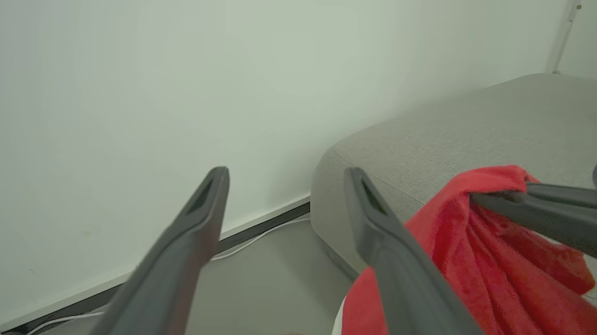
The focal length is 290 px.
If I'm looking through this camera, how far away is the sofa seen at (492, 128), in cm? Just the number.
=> 59.1
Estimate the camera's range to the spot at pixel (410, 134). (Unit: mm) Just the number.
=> 585
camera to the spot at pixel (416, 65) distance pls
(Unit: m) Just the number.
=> 0.908
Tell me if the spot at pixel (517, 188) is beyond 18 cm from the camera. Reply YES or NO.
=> NO
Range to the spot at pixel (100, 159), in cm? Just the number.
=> 48.3
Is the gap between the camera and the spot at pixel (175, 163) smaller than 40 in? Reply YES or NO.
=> YES
